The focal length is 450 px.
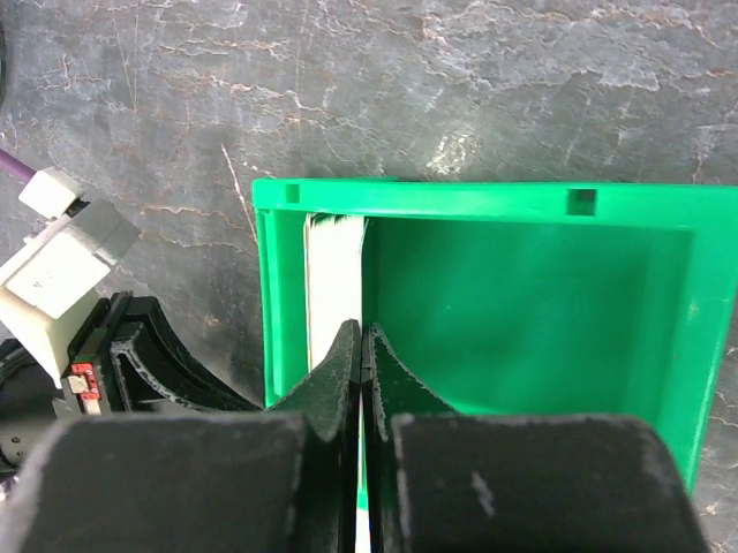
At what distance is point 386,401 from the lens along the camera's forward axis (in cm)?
8.4

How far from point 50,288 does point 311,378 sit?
14.2 cm

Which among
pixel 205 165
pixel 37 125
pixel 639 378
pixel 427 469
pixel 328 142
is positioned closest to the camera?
pixel 427 469

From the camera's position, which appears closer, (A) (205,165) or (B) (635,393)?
(B) (635,393)

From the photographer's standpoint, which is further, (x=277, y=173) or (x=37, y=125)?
(x=37, y=125)

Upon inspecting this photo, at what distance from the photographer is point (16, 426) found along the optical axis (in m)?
0.21

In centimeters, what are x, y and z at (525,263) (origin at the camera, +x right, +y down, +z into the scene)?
(6.7, -0.6, 19.0)

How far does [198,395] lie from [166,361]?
0.083ft

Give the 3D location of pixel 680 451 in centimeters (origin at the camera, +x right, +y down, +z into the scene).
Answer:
(9.5, 5.2, 13.5)

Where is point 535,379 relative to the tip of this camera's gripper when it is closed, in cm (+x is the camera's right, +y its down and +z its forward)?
(7.7, 2.8, 5.2)

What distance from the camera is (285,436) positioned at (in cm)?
3.4

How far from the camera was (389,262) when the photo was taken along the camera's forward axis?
217 mm

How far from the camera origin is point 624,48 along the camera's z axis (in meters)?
0.17

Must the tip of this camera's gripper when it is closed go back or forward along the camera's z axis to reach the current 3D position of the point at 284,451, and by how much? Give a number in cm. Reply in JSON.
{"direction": "back", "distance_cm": 11.6}

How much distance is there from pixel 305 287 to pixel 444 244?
0.07m

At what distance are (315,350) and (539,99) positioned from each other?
140mm

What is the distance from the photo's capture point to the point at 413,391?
3.52 inches

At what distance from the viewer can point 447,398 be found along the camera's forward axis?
8.71 inches

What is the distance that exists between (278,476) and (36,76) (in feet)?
1.34

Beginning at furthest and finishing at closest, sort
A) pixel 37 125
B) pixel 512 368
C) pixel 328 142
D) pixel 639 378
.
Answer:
pixel 37 125, pixel 328 142, pixel 512 368, pixel 639 378

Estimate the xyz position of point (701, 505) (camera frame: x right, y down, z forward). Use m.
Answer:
(0.141, 0.096, 0.189)

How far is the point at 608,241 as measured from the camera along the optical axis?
175 mm

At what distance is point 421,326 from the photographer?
0.713 ft

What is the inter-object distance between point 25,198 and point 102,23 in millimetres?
150

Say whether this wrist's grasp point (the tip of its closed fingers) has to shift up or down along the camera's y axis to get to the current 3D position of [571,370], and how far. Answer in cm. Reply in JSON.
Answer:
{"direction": "down", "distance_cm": 2.2}

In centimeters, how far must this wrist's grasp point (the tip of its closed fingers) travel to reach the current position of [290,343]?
6.2

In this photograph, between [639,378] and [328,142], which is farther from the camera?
[328,142]
